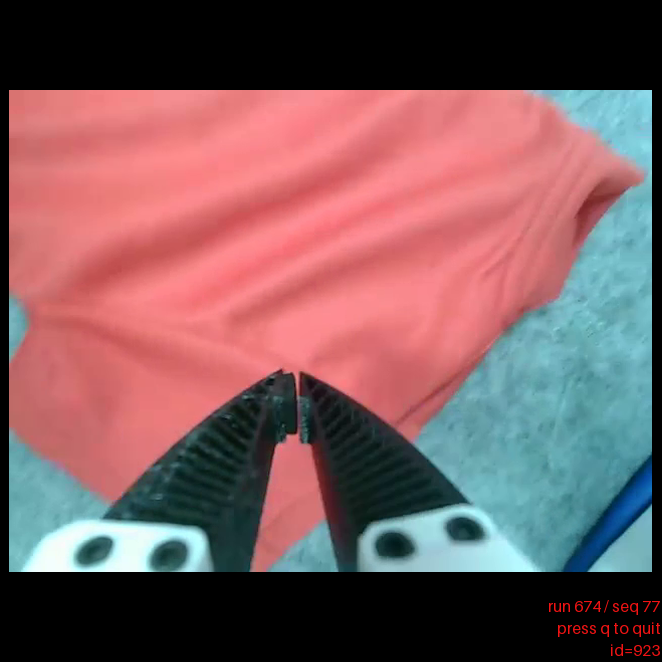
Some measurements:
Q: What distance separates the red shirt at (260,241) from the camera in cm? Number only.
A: 17.1
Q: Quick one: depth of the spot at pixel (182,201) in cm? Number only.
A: 16.9
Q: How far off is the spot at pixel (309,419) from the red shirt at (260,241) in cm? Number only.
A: 7.9
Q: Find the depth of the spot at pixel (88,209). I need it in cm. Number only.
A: 16.9
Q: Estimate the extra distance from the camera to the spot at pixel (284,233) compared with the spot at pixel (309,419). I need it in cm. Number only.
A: 5.2
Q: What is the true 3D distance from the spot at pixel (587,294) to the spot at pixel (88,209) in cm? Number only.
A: 19.5
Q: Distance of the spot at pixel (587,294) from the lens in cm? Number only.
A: 18.4
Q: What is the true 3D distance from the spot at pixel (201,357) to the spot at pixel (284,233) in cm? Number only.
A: 5.7
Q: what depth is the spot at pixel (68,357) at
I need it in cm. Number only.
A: 17.6
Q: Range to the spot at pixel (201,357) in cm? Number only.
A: 17.4
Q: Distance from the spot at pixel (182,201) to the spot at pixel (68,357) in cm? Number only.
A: 7.4
